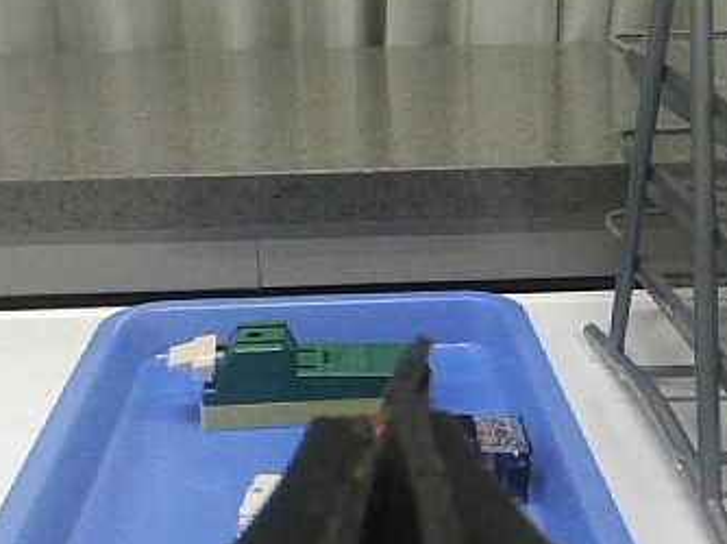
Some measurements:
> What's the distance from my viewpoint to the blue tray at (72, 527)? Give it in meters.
0.475 meters or so.
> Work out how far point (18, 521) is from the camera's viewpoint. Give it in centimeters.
Roughly 44.7 centimeters.
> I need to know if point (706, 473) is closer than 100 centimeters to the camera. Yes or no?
yes
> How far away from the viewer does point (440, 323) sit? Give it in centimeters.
Depth: 64.9 centimeters.
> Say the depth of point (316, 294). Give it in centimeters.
The camera is 72.6 centimeters from point (316, 294).
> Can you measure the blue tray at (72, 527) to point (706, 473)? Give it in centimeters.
About 27.7 centimeters, straight-line.
